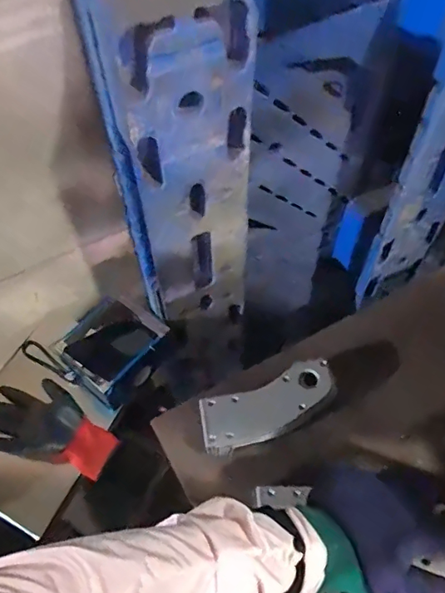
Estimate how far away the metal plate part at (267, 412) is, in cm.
61.6
